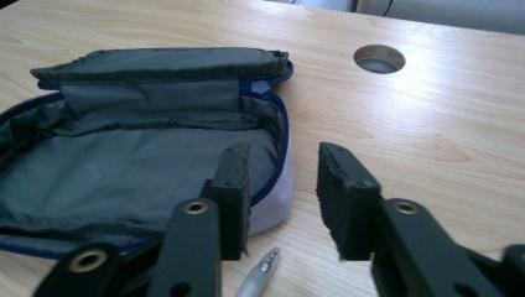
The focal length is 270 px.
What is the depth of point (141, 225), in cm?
16.9
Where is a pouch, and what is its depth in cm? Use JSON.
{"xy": [114, 144], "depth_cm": 21.4}
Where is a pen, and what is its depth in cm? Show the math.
Location: (258, 279)
Endpoints: (253, 269), (269, 280)
Size in pixels = sqrt((269 - 253)^2 + (280 - 269)^2) = 19 px
True size: about 1.1 cm
Distance = focal length * true size / size in pixels = 270 * 1.1 / 19 = 15.6 cm
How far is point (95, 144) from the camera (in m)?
0.215
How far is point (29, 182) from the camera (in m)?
0.195
